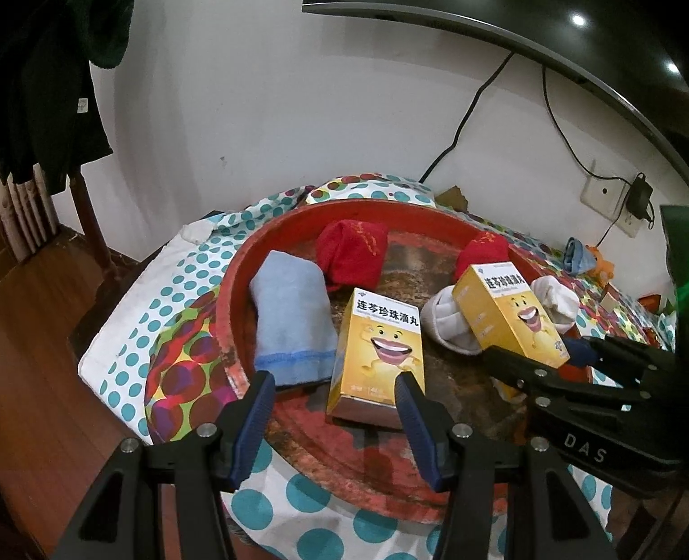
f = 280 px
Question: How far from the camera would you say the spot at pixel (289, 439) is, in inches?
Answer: 4.2 in

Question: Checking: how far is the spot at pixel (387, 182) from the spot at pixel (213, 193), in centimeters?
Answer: 47.0 cm

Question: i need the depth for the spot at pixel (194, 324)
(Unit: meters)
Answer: 0.206 m

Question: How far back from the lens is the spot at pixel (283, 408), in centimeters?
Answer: 15.5 cm

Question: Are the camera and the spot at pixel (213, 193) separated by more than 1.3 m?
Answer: no

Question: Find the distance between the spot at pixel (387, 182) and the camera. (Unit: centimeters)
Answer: 40.9 cm

